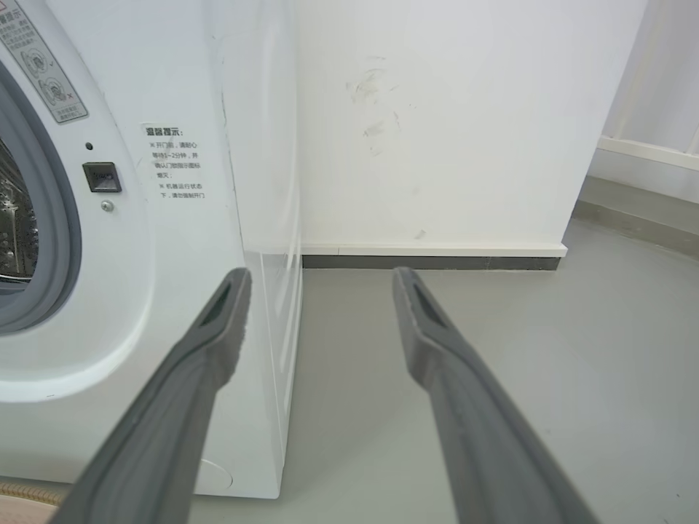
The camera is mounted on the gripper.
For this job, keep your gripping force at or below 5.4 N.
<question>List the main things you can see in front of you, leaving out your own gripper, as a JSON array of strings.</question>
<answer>["washing machine", "scuffed white panel", "dark grey strip", "grey floor", "printed labels"]</answer>
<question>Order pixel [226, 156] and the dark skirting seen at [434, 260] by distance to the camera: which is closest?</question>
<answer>That's pixel [226, 156].</answer>
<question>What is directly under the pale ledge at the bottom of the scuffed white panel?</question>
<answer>A dark grey strip</answer>
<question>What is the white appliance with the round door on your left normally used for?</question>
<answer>Washing clothes</answer>
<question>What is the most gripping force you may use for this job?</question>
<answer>5.4 N</answer>
